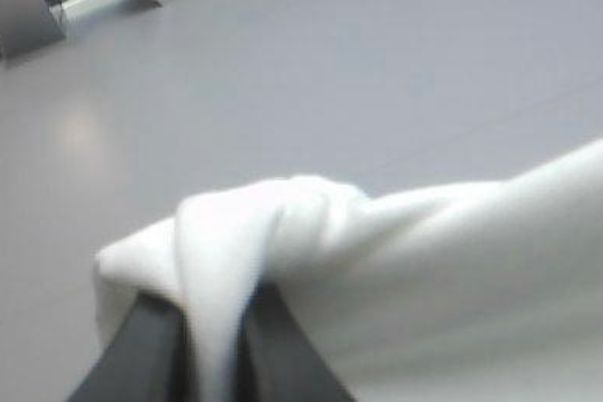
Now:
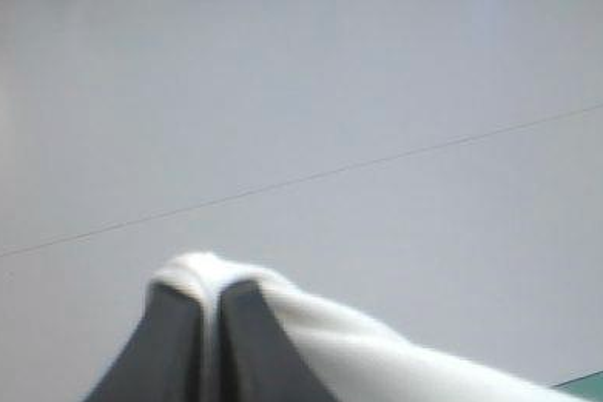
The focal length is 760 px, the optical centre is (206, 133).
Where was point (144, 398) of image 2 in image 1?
on the gripper
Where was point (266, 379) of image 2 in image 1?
on the gripper
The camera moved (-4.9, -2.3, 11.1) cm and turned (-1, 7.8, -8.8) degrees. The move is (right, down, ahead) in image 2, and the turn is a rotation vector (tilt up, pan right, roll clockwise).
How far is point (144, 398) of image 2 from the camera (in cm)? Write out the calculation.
Same point in image 1: it moves with the camera, so can't triangulate
Estimated depth ≈ 8.3 cm
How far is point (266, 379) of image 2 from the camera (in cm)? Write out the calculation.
Same point in image 1: it moves with the camera, so can't triangulate
Estimated depth ≈ 8.7 cm
